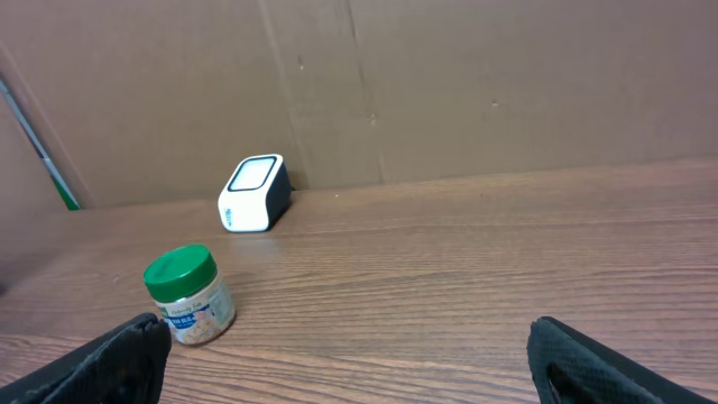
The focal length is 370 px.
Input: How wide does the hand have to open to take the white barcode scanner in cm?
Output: 11.7 centimetres
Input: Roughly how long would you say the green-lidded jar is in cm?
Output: 10.0 centimetres
